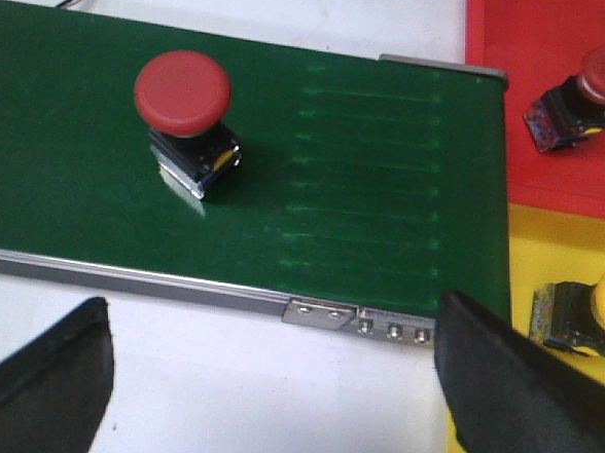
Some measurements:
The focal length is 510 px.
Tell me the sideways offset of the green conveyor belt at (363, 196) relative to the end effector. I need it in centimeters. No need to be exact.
Around 4 centimeters to the right.
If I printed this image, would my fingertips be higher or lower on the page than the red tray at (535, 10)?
In the image, the fingertips appear lower than the red tray at (535, 10).
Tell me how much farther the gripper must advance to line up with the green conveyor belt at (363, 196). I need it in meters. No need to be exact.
0.16 meters forward.
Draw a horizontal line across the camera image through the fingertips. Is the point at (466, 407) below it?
Yes.
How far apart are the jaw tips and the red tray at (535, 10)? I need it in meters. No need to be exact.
I'd put it at 0.40 meters.
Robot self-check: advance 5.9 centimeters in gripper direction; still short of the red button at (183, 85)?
yes
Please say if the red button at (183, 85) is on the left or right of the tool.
Easy: left.
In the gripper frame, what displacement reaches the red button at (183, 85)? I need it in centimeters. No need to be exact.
It's 4 centimeters to the left, 4 centimeters up and 11 centimeters forward.
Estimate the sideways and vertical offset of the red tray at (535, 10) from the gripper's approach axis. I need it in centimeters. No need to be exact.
To line the gripper up with the red tray at (535, 10) in its own frame, it should move 21 centimeters to the right and 7 centimeters up.
